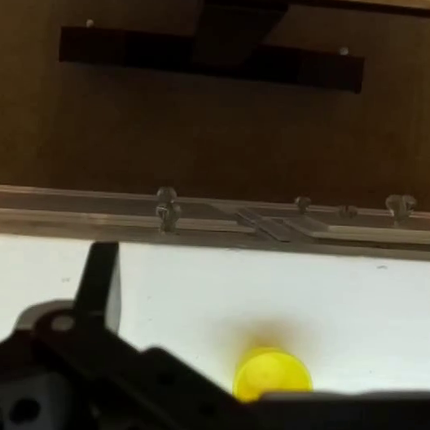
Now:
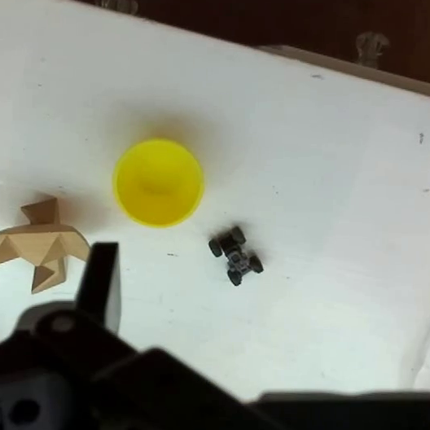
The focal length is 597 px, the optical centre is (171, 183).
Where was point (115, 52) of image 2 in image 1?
[210, 280]
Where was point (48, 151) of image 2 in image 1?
hidden
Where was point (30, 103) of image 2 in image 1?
[145, 336]
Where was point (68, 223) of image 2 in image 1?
out of view
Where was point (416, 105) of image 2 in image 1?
out of view
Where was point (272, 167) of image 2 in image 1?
[363, 350]
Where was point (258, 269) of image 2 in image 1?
out of view
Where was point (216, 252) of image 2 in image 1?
out of view
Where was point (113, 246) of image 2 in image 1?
on the gripper
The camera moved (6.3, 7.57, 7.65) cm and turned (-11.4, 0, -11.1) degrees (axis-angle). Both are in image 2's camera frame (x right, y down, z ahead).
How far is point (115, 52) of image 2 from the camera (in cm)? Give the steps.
Match in image 1: (210, 280)
Lens distortion: small
With the camera's turn undone = (210, 280) rotated by (11.4, 0, 11.1) degrees = (202, 167)
Shift in y = 167 - 52 = 115 px
Pixels from centre = 167 - 183 = -16 px
Depth = (focal length * move down - pixels from centre * move ahead) / shift = (597 * 7.57 - (-16) * 7.65) / 115 = (4519.29 - (-122.4)) / 115 = 4641.69 / 115 = 40.4 cm
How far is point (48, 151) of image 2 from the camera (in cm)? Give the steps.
Match in image 1: hidden, so can't triangulate
Estimated depth: about 42.1 cm
